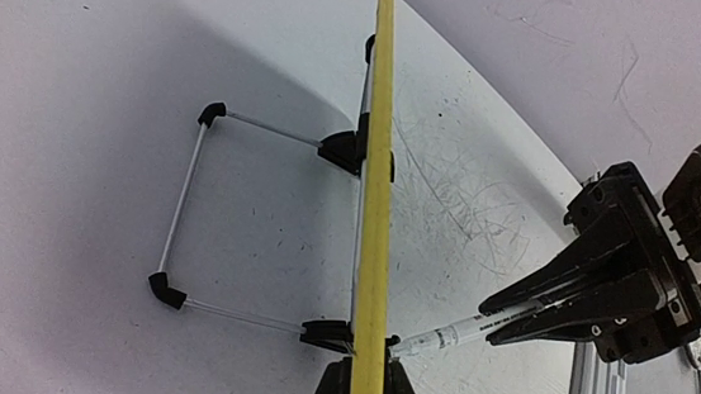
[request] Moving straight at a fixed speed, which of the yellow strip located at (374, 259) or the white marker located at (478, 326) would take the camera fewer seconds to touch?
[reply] The yellow strip
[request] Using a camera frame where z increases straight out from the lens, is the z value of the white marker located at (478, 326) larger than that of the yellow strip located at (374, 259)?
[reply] Yes
